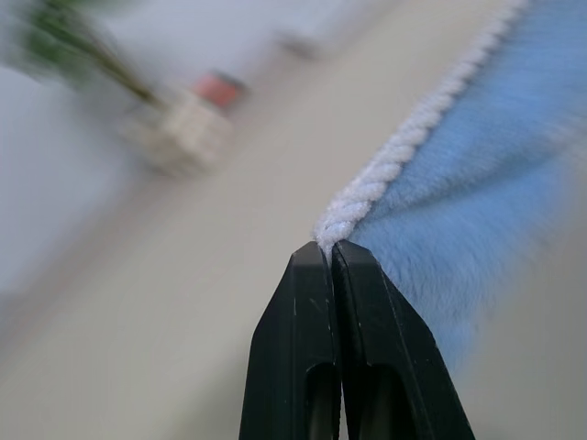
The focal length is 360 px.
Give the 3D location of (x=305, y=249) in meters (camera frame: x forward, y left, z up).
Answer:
(0.092, -0.003, -0.007)

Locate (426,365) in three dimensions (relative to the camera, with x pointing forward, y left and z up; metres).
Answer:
(0.061, -0.022, -0.024)

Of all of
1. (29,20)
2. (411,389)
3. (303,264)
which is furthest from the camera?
(29,20)

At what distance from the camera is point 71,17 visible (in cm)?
33.1

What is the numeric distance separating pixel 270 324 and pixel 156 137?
0.417 m

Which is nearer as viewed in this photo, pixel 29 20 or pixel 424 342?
pixel 424 342

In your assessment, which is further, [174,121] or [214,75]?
[214,75]

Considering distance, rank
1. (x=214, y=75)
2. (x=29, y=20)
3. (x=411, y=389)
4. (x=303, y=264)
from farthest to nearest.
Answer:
(x=214, y=75) → (x=29, y=20) → (x=303, y=264) → (x=411, y=389)

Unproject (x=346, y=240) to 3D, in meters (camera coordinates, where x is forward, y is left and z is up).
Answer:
(0.093, -0.013, -0.005)

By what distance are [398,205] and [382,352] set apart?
0.181ft

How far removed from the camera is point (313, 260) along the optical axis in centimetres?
8.3

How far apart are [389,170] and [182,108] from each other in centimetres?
37.5

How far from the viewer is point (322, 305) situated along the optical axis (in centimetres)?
6.9

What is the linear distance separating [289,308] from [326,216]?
0.120ft

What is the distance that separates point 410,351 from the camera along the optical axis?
6.2 cm

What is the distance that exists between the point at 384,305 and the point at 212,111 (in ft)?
1.422

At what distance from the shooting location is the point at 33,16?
13.00 inches

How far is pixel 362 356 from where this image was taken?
0.061 meters

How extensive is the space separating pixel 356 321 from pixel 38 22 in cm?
41.5

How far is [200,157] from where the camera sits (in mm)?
441

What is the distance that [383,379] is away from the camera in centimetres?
6.1

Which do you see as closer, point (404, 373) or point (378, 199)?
point (404, 373)

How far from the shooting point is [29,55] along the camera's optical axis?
1.131ft
